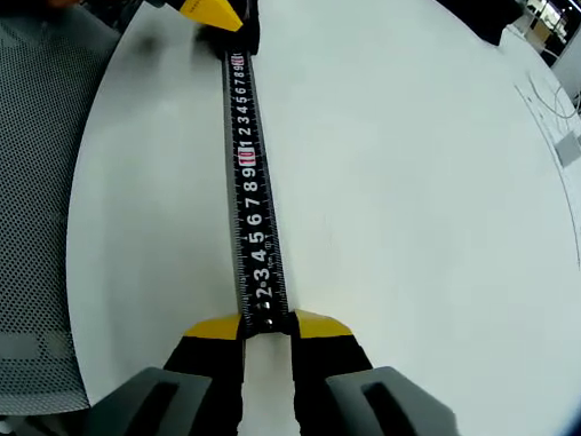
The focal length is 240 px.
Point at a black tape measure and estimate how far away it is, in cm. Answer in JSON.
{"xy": [260, 276], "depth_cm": 12.1}
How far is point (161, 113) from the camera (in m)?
0.179
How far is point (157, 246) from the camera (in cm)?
14.2
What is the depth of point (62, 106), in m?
0.183
